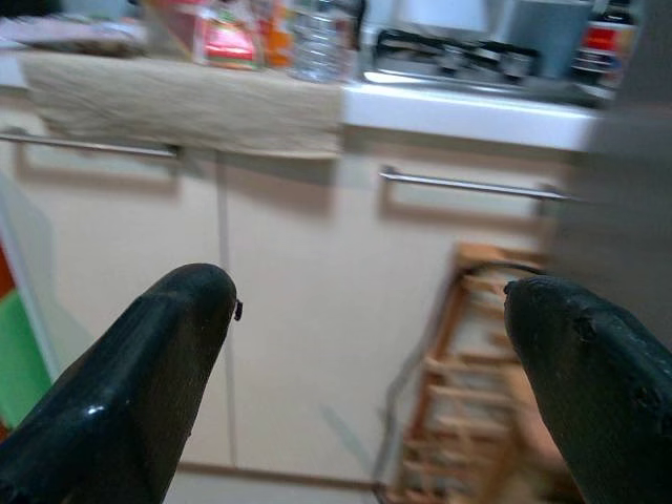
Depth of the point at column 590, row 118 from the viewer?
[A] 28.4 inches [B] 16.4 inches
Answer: [B]
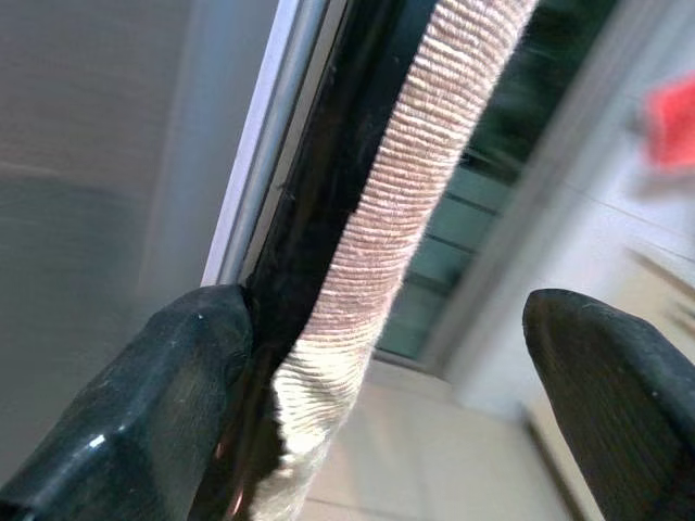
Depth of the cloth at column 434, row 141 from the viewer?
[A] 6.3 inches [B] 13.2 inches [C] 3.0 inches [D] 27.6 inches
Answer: [C]
